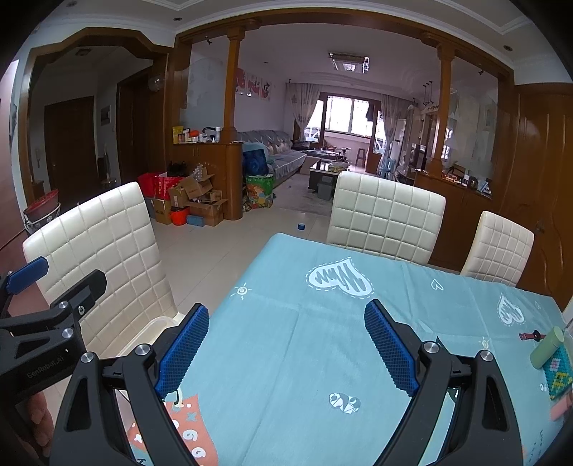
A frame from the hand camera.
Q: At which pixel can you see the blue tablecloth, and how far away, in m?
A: column 304, row 344, 0.358 meters
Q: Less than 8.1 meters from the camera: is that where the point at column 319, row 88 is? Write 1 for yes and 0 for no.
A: 1
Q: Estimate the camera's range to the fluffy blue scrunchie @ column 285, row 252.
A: No fluffy blue scrunchie in view.
